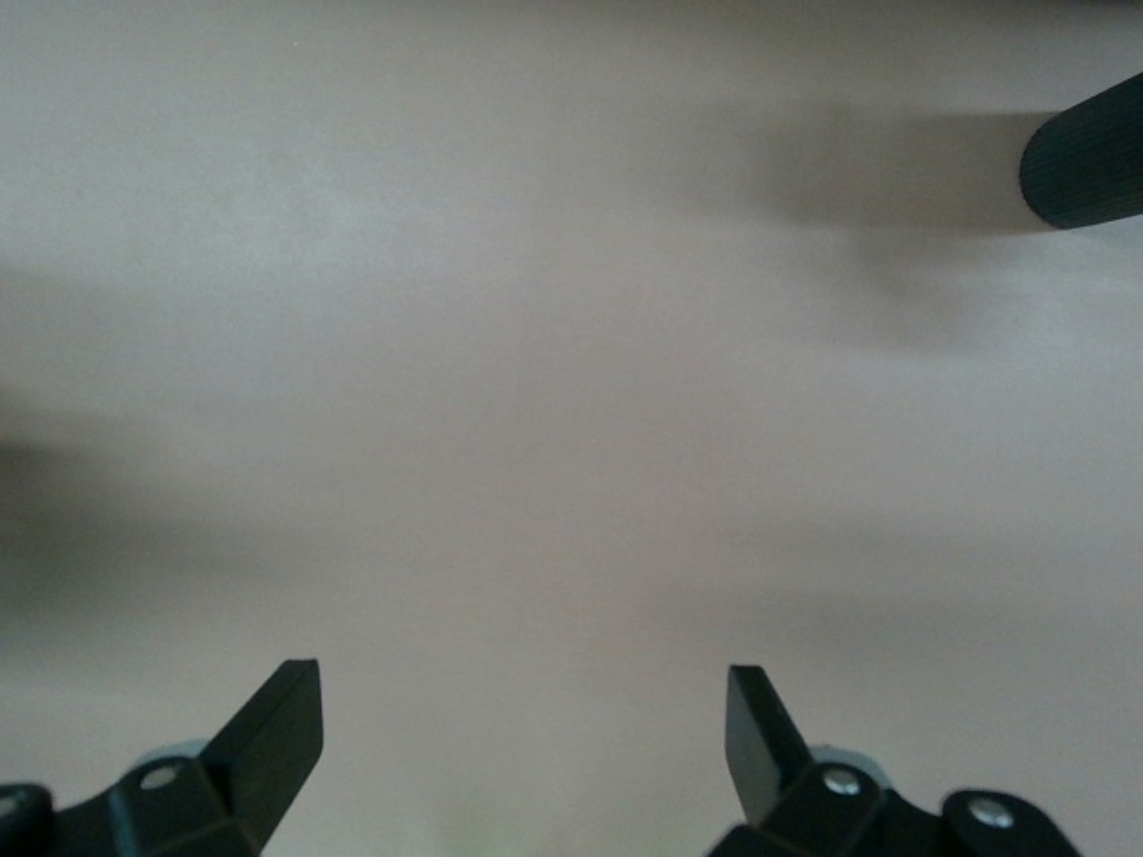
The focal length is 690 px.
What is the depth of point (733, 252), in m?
0.589
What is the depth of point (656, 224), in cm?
58.8
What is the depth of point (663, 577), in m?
0.632
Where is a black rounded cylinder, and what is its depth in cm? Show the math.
Position in the image: (1081, 165)
Opposite edges: (1081, 104), (1081, 225)
Size in the image = 225 - 104 = 121 px
Physical size ≈ 9.1 cm
Depth = focal length · physical size / size in the image = 690 · 9.1 / 121 = 51.9 cm
